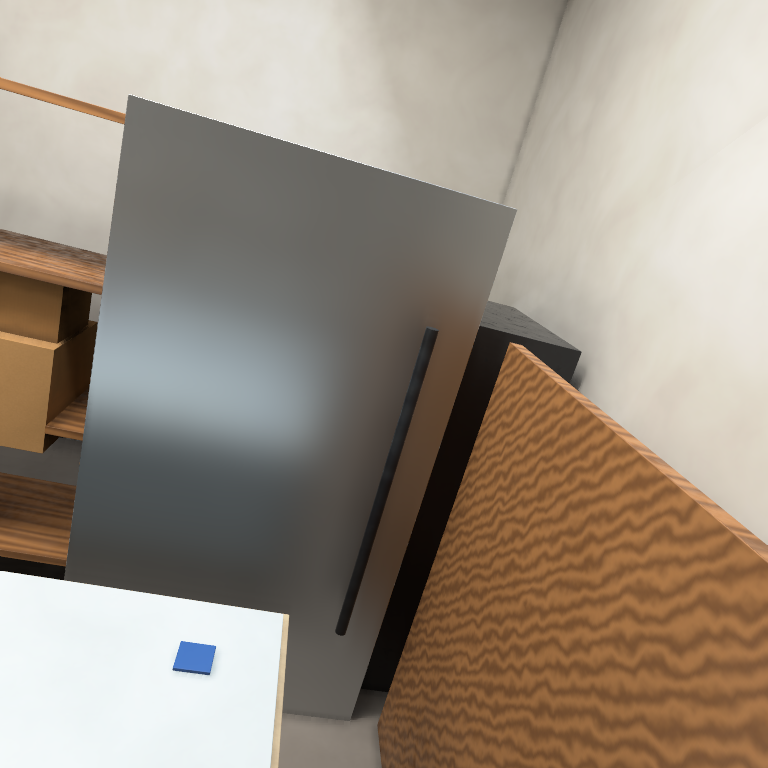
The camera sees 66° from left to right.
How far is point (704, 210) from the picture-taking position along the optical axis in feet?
5.028

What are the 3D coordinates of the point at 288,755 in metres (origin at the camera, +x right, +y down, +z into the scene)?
(-0.308, 1.196, 1.907)

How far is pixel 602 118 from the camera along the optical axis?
2.237 meters

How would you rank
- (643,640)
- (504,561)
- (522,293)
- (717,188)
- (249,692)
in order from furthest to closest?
(522,293)
(717,188)
(504,561)
(249,692)
(643,640)

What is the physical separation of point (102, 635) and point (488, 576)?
872 mm

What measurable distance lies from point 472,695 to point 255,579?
0.772 meters

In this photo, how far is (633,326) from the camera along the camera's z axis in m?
1.729

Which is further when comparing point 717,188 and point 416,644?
point 416,644

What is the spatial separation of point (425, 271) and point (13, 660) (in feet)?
4.050

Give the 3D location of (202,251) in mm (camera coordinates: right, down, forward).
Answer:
(-468, -342, 1527)

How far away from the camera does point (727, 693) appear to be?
0.730 metres

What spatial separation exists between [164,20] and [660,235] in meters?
2.454

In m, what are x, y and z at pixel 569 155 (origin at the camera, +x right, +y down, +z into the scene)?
(0.771, -0.950, 2.462)

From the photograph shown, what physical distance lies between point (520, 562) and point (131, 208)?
126.6cm

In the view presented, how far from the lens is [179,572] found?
1.827m

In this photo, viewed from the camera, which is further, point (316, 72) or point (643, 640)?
point (316, 72)

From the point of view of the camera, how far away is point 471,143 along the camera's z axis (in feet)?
10.069

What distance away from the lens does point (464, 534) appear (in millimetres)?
1700

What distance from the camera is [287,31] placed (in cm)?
282.2

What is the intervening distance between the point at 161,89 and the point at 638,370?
2.548m

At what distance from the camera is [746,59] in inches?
59.22

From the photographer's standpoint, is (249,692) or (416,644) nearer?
(249,692)

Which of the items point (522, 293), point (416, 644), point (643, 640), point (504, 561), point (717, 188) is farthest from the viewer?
point (522, 293)
